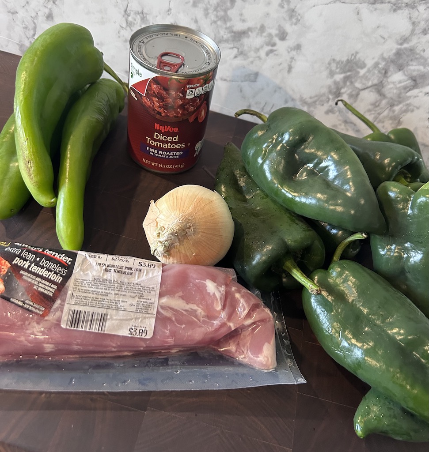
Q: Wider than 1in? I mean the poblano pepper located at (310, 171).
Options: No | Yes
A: Yes
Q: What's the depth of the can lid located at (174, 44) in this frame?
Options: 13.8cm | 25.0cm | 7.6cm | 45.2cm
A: 45.2cm
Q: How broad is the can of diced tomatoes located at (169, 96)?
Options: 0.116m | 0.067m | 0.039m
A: 0.067m
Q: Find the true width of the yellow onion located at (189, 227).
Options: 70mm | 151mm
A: 70mm
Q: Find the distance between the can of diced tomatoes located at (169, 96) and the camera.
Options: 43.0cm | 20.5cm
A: 43.0cm
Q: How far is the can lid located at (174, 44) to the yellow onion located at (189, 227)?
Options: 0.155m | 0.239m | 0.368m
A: 0.155m
